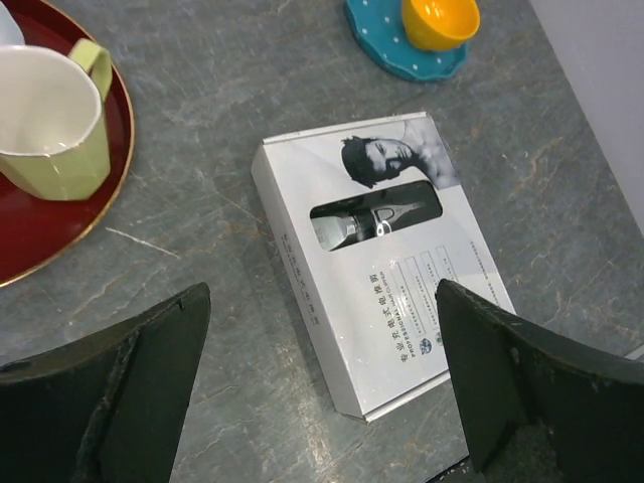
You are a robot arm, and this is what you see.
Prompt: Align with the box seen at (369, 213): left or right?
Response: right

Prompt: How much lateral travel brings the tool tip in line with the red plate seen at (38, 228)? Measure in centimeters. Number only. Use signs: + is right.
Response: -24.3

Prompt: how much further does the gripper need to advance to be level with the box
Measure in centimeters. Number only.
Response: 19.1

Prompt: What's the camera's distance to the red plate? Measure in centimeters. Number only.
Response: 33.1

